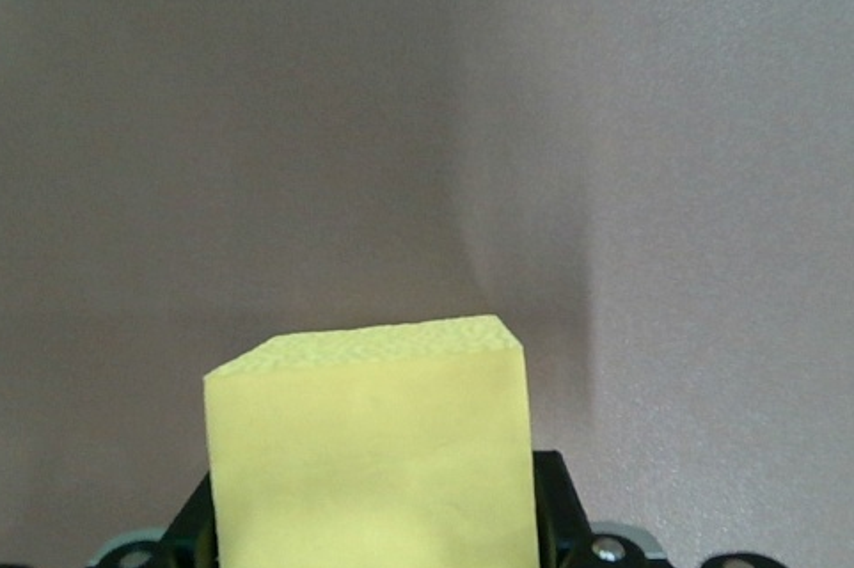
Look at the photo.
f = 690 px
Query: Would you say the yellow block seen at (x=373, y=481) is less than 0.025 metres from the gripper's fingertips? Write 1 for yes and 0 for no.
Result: 0
